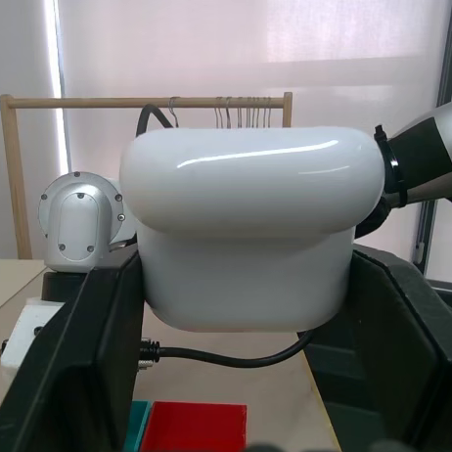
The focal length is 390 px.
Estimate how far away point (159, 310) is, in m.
0.095
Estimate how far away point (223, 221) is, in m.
0.076
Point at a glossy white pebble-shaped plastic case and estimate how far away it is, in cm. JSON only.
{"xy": [247, 214], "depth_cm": 7.4}
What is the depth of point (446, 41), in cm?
121.8
